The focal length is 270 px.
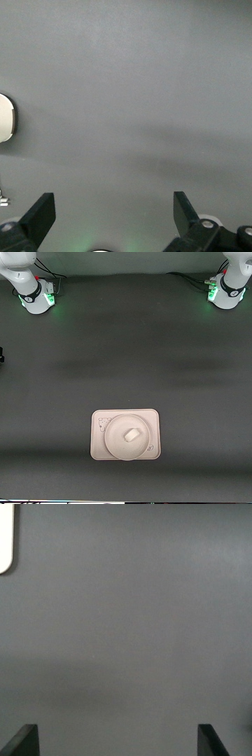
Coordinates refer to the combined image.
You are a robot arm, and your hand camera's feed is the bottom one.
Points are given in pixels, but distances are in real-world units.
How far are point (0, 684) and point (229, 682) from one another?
466 millimetres

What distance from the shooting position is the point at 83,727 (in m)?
0.561

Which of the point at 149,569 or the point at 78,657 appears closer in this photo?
the point at 149,569

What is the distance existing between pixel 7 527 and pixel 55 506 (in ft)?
0.334

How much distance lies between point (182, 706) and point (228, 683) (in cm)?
9.9

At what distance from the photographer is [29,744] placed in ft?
0.462

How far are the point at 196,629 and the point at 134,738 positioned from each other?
0.838 ft

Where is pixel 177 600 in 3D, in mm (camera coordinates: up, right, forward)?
(55, 97, 508)

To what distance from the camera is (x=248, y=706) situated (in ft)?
1.707

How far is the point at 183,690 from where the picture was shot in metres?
0.529

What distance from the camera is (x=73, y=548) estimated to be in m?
0.516

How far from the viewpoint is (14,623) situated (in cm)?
54.7

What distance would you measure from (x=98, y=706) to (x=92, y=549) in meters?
0.309

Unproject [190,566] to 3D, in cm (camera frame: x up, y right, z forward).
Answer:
(11.7, 11.9, 49.8)

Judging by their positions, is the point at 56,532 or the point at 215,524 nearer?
the point at 215,524

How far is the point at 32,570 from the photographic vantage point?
530 millimetres

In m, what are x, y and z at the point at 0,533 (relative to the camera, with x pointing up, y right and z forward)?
(0.184, -0.239, 0.525)

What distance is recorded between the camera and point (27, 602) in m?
0.539

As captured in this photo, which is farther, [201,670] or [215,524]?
[201,670]

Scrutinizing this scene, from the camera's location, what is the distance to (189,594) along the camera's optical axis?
0.505m

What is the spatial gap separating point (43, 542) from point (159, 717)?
0.409 meters
